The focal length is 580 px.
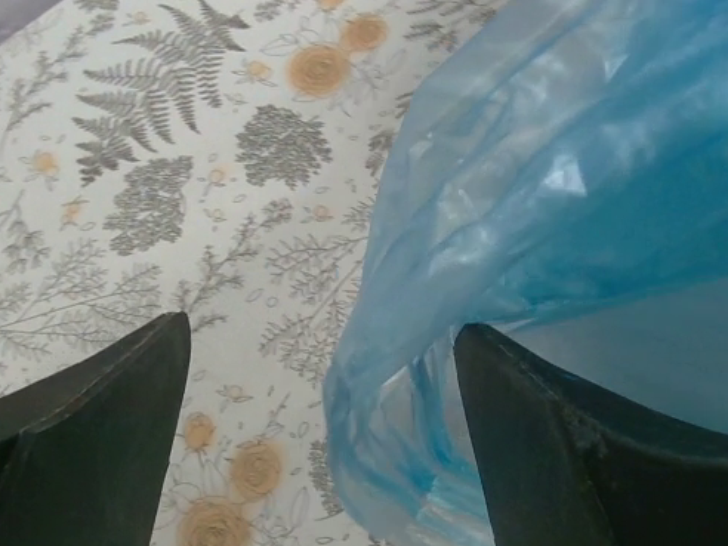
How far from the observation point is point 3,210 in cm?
36.4

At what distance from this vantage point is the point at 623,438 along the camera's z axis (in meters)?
0.075

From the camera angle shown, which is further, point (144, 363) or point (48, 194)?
point (48, 194)

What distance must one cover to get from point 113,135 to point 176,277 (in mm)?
112

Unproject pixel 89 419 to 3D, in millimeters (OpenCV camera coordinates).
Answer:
(-42, 23, 87)

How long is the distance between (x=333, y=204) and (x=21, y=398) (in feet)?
0.899

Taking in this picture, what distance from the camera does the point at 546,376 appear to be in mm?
104

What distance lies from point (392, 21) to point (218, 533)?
1.086 feet

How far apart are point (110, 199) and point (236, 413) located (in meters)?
0.161

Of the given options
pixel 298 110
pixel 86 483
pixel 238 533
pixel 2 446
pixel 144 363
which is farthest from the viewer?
pixel 298 110

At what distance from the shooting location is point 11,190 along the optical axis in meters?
0.368

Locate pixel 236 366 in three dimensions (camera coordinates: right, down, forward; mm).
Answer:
(-73, 53, 329)

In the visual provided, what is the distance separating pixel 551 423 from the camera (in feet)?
0.295

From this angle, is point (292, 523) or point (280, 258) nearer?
point (292, 523)

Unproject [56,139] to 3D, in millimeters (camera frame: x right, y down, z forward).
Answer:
(-207, -90, 376)

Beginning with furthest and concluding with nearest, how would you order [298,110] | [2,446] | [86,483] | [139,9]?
[139,9] → [298,110] → [86,483] → [2,446]

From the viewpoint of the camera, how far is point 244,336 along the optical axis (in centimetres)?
33.3

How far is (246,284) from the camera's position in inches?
13.44

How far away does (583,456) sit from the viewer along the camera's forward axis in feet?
0.261

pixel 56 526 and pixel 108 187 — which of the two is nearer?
pixel 56 526

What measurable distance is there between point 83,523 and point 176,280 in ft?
0.888

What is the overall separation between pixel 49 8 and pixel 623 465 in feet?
1.581

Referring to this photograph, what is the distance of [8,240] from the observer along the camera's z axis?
1.175 ft
